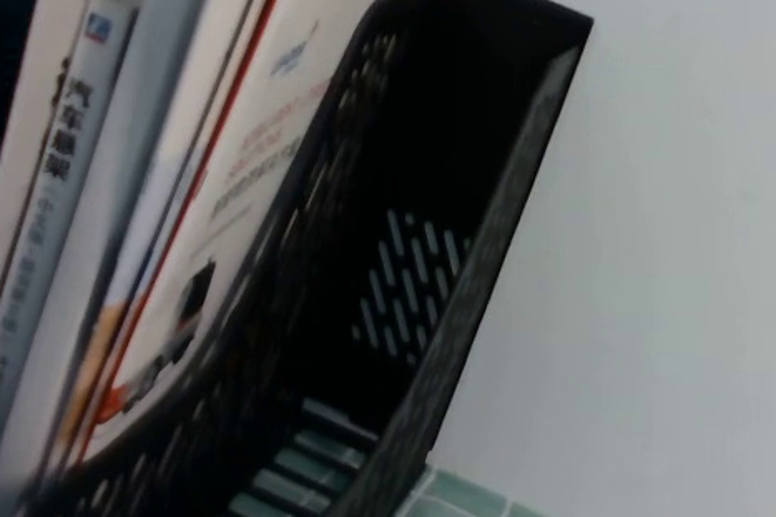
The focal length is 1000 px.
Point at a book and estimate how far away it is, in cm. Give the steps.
Position in the image: (80, 112)
Edges: (24, 221), (65, 234)
Apparent size = √((65 − 24)² + (234 − 221)²) = 43 px
Real size ≈ 1.4 cm
Distance from the camera = focal length × real size / apparent size = 1000 × 1.4 / 43 = 32.6 cm
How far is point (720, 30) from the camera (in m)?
0.48
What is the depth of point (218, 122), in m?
0.33
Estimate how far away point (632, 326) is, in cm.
55.3
